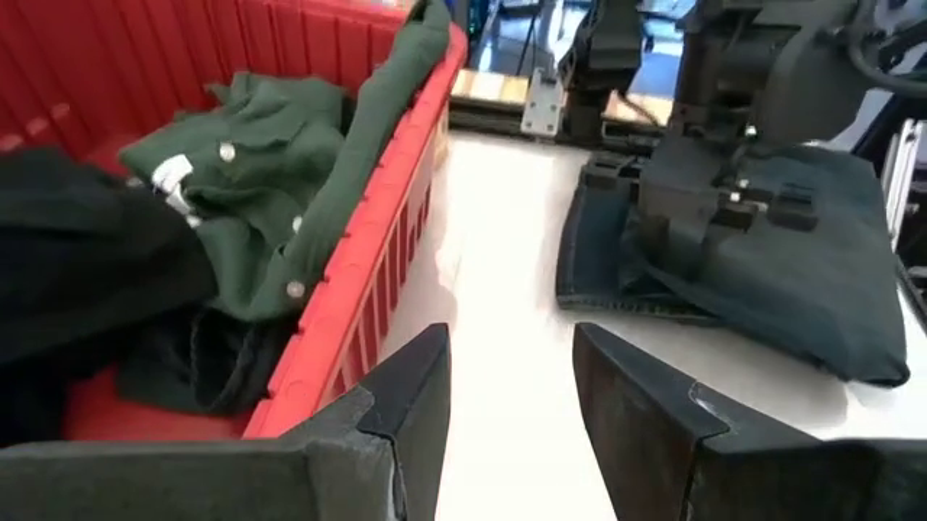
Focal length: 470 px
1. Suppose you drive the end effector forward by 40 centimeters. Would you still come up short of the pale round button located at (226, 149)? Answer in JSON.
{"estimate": false}
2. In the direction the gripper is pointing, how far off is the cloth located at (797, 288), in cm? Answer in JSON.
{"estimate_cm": 28.8}
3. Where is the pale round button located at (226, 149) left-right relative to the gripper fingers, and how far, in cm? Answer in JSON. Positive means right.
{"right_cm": -19.2}
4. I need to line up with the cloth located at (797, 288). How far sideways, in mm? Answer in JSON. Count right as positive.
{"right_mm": 283}
